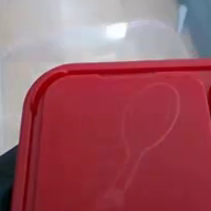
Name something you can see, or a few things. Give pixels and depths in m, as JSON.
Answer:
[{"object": "lid", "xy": [179, 170], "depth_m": 0.066}]

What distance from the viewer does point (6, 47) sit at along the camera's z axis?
229 millimetres

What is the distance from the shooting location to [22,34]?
0.237 meters

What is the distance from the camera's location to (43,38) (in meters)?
0.238

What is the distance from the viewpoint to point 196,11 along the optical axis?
0.258m

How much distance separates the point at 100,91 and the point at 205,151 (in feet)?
0.083

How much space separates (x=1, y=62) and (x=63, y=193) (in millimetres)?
171

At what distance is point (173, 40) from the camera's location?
249 mm

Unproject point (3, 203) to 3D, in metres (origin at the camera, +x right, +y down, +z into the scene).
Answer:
(-0.019, 0.018, 0.068)

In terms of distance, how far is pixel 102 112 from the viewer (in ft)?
0.239

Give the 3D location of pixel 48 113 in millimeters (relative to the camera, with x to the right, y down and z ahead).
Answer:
(-11, 2, 73)

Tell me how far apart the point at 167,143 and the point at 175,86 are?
14mm

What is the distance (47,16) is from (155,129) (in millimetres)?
201

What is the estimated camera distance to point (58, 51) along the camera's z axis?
231 mm

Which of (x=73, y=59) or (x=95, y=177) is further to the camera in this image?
(x=73, y=59)

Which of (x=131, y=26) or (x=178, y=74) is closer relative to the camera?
(x=178, y=74)

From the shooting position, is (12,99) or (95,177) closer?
(95,177)

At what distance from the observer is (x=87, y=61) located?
0.750 feet
